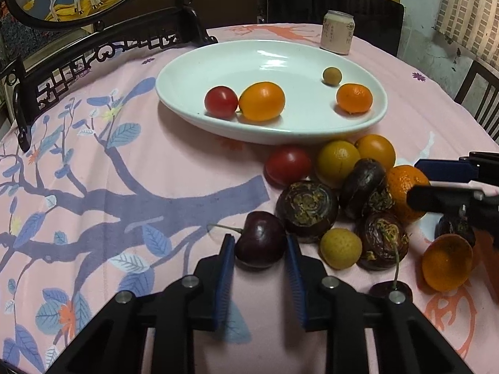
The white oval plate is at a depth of 8 in.
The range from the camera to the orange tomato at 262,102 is 7 in.
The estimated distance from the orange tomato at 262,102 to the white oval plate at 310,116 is 2 in.
